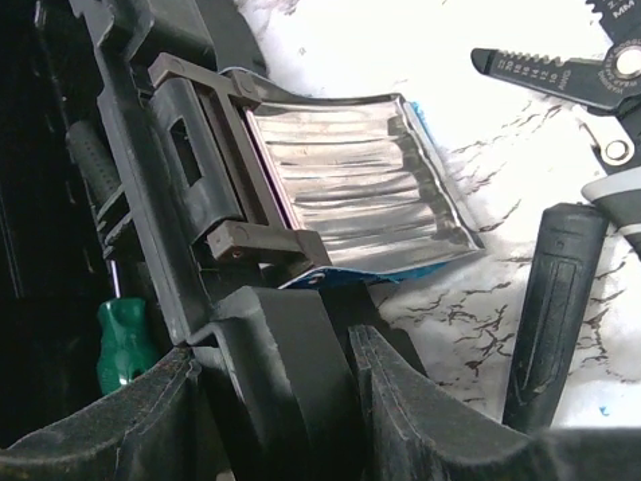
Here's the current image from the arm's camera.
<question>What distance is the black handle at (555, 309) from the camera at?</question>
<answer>Approximately 16 cm.</answer>
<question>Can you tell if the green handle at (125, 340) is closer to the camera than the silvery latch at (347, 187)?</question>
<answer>No</answer>
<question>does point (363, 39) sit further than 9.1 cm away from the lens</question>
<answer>Yes</answer>
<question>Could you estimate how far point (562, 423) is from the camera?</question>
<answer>Roughly 16 cm from the viewpoint.</answer>
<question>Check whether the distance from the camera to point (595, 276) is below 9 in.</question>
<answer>Yes</answer>
